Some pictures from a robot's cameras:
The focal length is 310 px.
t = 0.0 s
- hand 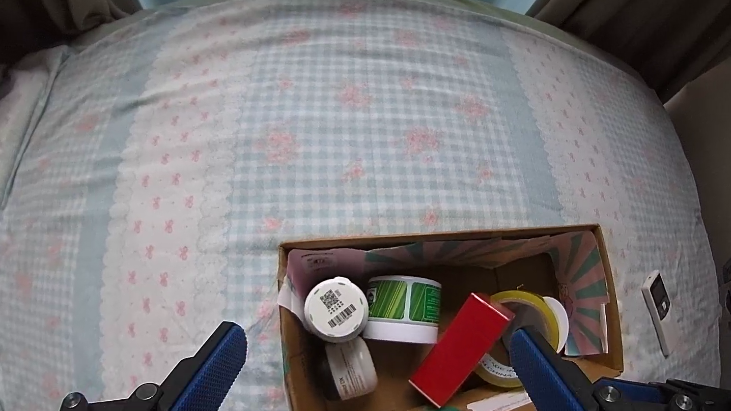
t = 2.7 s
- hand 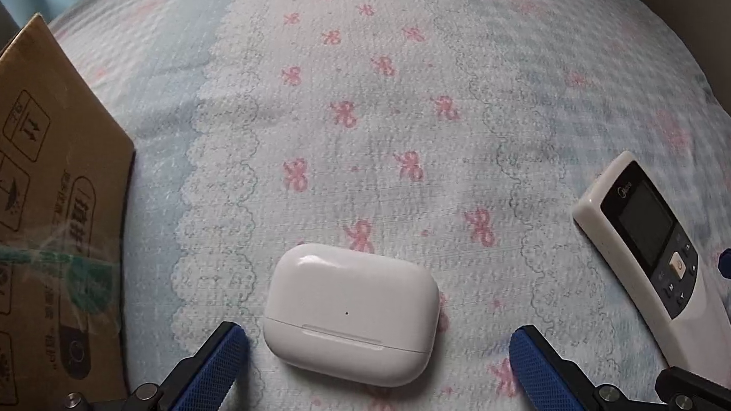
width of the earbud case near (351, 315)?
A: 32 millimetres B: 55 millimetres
B

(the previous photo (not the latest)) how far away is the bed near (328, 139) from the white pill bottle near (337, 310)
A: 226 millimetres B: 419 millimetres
A

